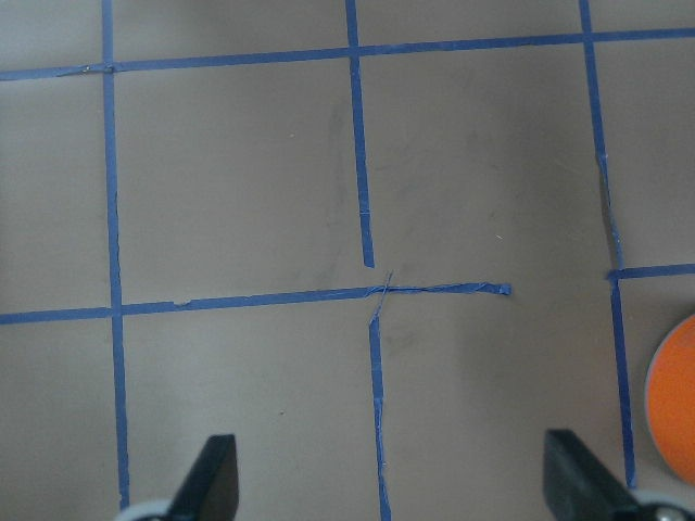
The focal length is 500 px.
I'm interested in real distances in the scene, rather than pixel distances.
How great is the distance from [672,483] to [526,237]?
27.7 cm

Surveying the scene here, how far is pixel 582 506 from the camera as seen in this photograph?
122 mm

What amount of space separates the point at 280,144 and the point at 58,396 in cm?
32.0

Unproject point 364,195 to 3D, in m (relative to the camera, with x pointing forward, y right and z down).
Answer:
(0.491, 0.015, -0.065)

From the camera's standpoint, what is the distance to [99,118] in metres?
0.489

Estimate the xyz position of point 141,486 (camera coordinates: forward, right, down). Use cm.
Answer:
(47.5, -19.5, 21.2)

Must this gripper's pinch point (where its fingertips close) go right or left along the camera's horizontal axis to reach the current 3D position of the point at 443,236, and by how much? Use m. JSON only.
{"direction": "right", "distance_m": 0.080}

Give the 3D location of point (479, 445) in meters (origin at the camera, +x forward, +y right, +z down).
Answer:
(0.482, 0.125, 0.176)

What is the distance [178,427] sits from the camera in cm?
47.8

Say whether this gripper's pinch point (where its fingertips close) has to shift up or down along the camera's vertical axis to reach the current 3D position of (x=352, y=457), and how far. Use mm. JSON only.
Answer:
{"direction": "down", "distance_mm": 128}

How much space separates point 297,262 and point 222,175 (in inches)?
4.38

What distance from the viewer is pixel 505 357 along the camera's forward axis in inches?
19.15

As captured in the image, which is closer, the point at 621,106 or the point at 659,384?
the point at 659,384

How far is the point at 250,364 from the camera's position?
48.2cm

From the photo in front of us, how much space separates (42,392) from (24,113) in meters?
0.270

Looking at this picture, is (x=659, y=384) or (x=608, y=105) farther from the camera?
(x=608, y=105)

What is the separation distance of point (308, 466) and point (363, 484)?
5.4 cm

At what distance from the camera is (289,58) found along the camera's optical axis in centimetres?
49.5

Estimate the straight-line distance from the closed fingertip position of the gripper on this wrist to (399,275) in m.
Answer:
0.333

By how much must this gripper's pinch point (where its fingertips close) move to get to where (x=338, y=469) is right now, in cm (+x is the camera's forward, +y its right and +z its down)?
(31.9, -2.2, 13.9)

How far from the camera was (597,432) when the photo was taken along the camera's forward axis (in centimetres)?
48.5

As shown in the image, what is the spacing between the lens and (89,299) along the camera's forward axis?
48.1 centimetres

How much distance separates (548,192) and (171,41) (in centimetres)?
39.9

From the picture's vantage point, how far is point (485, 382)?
0.485 m
